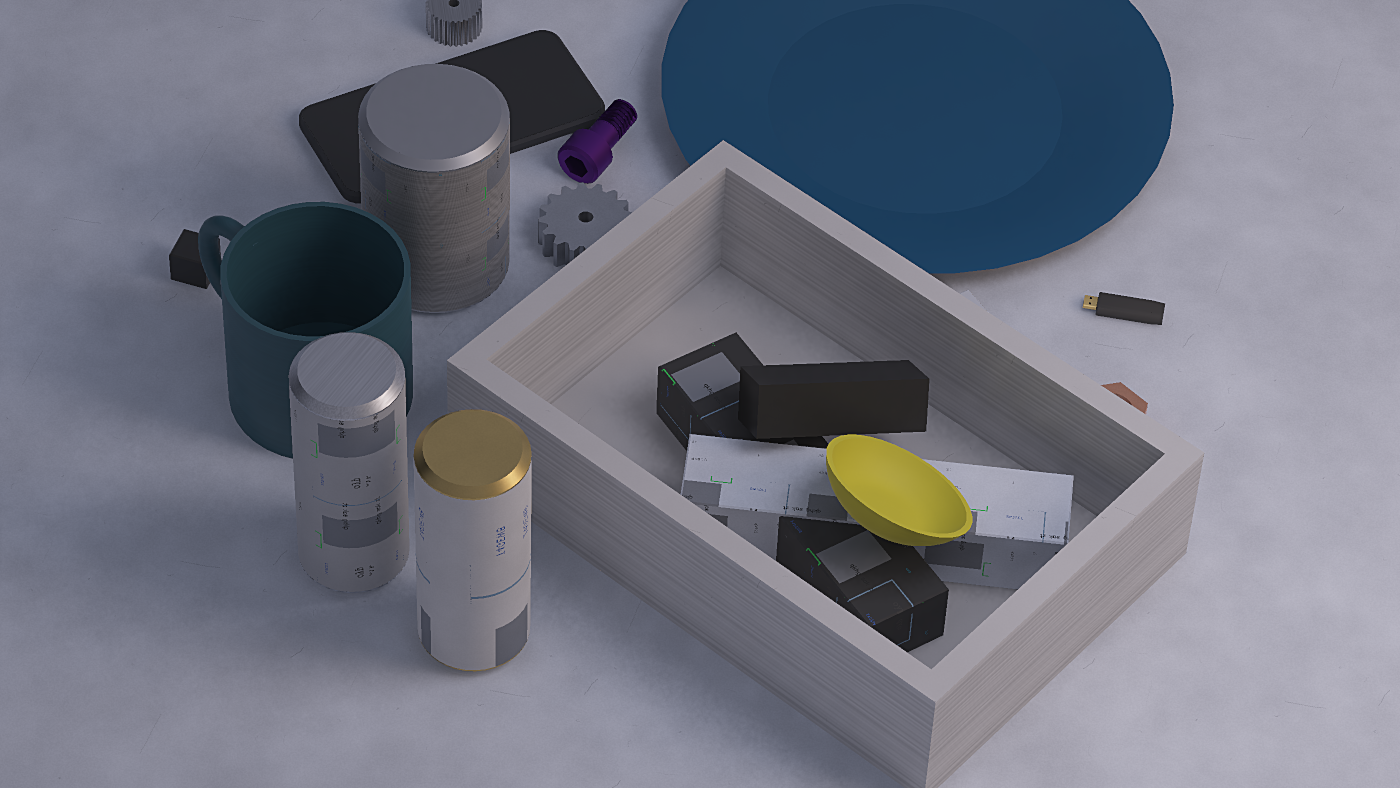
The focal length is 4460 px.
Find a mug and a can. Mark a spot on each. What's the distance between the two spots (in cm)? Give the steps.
Mug: pixel (302, 295), depth ≈ 220.8 cm
Can: pixel (440, 179), depth ≈ 215.9 cm
Difference across the image ≈ 9.0 cm
Depth difference = 220.8 − 215.9 = 4.9 cm
Straight-line distance = √(difference across the image² + depth difference²) = √(9.0² + 4.9²) = 10.2 cm
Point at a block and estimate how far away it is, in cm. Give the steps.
Pixel: (833, 399)
Edges: (739, 402), (928, 395)
Apparent span = √((928 − 739)² + (402 − 395)²) = 189 px
Actual span ≈ 9.1 cm
Depth = focal length × actual span ÷ apparent span = 4460 × 9.1 ÷ 189 = 214.7 cm
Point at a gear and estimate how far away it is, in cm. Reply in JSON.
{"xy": [577, 220], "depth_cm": 225.9}
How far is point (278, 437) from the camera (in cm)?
216.2
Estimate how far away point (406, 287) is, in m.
2.128
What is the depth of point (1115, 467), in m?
2.126
